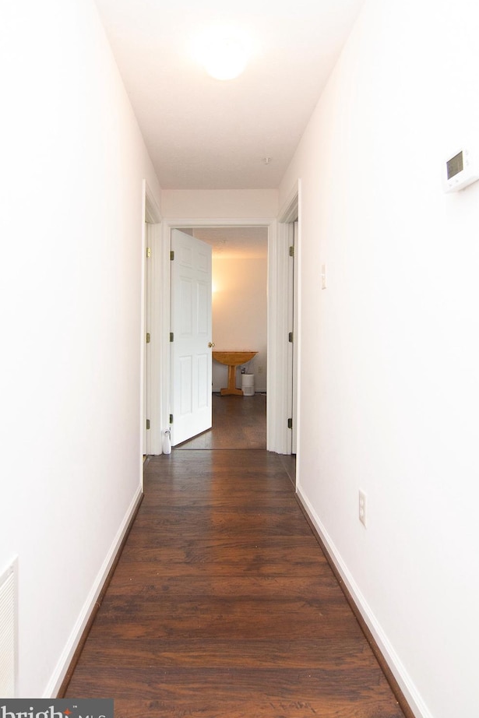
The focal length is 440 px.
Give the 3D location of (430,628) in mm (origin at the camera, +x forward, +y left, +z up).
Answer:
(1109, -483, -683)

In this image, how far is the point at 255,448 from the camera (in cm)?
404

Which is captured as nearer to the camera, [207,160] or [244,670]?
[244,670]

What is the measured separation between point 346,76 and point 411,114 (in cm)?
83

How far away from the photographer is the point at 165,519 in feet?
8.10

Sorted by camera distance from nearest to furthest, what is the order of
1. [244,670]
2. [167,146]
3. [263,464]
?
1. [244,670]
2. [167,146]
3. [263,464]

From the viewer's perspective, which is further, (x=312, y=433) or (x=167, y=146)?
(x=167, y=146)

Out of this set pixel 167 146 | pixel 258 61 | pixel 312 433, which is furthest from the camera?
pixel 167 146

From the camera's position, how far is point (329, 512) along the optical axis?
211 centimetres

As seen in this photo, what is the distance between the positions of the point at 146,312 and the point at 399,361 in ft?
9.03

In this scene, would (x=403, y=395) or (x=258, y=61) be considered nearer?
(x=403, y=395)

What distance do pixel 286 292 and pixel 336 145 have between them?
180 cm

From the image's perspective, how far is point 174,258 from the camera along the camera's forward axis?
13.0 ft

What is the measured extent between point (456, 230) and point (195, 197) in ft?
10.5

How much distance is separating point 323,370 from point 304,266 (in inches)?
33.0

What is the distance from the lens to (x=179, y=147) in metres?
2.98

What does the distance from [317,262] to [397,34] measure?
1169 millimetres

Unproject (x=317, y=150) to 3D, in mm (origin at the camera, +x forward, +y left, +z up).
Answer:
(2409, -422, 1128)

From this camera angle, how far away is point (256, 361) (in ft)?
26.3

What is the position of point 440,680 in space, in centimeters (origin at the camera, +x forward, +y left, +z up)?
(105, -48, -77)

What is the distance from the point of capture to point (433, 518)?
3.63 ft

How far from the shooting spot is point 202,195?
386 centimetres

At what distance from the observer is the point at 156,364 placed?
3.73m
